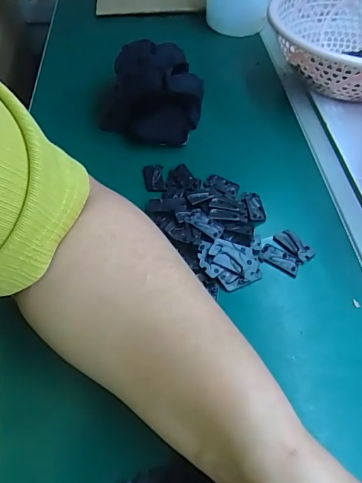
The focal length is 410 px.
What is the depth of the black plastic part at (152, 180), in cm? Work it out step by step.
Edge pixels: (154, 165), (154, 192)
Real size ≈ 2.6 cm
Apparent size = 192 - 165 = 27 px
Depth = focal length · real size / apparent size = 410 · 2.6 / 27 = 39.5 cm
